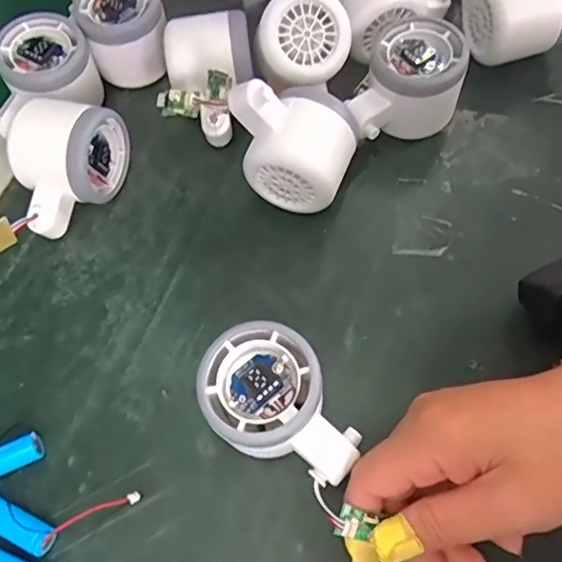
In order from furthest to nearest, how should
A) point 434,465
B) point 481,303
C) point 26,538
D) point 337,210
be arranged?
point 337,210 → point 481,303 → point 26,538 → point 434,465

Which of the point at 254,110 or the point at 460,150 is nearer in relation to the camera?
the point at 254,110

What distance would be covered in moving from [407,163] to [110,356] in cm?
22.4

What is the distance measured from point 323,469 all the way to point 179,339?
11.6cm

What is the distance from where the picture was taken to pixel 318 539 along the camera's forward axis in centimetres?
27.5

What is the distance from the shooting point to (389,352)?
1.027 feet

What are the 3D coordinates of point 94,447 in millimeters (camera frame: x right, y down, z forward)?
(-102, 91, 301)

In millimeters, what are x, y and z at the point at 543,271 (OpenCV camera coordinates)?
(139, -5, 290)

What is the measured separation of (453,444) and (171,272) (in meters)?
0.195

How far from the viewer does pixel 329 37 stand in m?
0.344

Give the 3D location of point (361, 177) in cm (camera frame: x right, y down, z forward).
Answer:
(5.3, -6.7, 35.9)

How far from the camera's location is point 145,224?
1.177ft

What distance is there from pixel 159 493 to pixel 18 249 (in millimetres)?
181

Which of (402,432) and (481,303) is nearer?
(402,432)

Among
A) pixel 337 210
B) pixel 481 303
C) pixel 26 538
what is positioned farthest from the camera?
pixel 337 210

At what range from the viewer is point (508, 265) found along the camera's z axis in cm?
32.3

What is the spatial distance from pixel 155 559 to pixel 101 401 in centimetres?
8.8

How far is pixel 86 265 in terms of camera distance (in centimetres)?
34.8

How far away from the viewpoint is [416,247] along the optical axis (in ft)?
1.113

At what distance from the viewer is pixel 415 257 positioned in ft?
1.105

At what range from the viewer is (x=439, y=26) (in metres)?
0.342

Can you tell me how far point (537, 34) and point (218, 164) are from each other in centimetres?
22.4

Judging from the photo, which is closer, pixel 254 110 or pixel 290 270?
pixel 254 110
